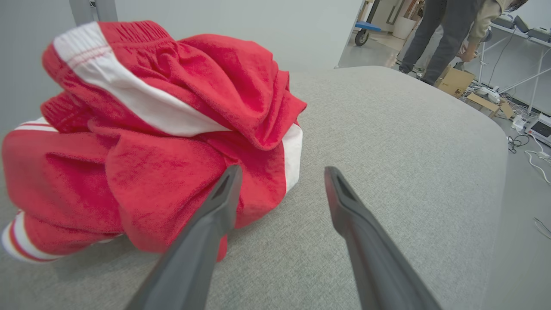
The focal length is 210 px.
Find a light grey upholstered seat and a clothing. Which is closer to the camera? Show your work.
Light grey upholstered seat: at (416, 147), depth ≈ 33.8 cm
Clothing: at (173, 109), depth ≈ 12.0 cm
Comparison: 12.0 < 33.8
Closer: clothing
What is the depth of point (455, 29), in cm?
146.4
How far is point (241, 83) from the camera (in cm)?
13.9
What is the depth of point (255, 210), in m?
0.146
